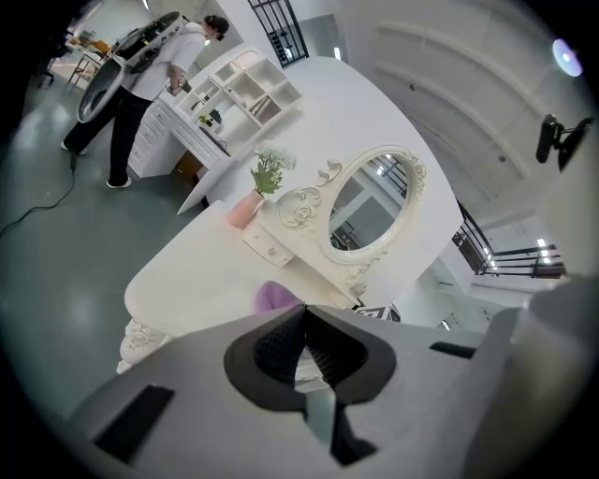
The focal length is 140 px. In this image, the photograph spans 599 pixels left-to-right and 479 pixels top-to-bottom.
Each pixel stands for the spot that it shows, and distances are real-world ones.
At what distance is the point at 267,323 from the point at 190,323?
14.4 cm

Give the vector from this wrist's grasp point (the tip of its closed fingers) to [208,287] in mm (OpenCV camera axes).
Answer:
(-159, 29, 87)

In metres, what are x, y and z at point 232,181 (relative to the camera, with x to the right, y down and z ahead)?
(-0.870, -0.710, 1.618)

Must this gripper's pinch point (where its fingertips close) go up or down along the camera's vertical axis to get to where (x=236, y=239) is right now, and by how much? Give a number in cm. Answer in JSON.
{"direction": "up", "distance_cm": 4.7}

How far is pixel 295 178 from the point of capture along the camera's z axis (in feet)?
4.83

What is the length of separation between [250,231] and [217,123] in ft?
8.88

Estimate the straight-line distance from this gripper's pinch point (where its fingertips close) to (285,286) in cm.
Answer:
33.2

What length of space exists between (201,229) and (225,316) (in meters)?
0.20

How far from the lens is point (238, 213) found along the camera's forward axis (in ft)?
1.33

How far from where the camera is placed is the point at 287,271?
521 millimetres

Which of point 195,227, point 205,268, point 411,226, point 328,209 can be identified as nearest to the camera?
point 205,268

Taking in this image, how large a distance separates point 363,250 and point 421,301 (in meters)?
3.75

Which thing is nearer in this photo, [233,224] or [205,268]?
[205,268]

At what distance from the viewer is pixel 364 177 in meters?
2.99

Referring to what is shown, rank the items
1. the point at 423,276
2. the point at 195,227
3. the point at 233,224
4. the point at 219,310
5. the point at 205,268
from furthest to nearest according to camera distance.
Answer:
the point at 423,276 → the point at 233,224 → the point at 195,227 → the point at 205,268 → the point at 219,310

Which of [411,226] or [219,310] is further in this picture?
[411,226]

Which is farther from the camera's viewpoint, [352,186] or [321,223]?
[352,186]

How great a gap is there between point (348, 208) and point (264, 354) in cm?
348.1

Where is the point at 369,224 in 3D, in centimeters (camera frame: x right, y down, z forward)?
(163.6, -31.0, 319.9)

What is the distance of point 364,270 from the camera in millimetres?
790

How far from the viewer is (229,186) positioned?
162.3cm

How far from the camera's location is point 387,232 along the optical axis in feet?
2.50

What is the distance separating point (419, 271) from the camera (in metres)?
0.91

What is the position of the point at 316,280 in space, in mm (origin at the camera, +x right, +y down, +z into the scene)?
(81, 227, 715)

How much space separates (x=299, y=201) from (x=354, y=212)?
120.57 inches

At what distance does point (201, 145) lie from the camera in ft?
3.23

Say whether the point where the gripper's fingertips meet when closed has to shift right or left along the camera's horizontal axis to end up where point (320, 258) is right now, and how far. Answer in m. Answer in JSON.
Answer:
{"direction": "right", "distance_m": 0.084}
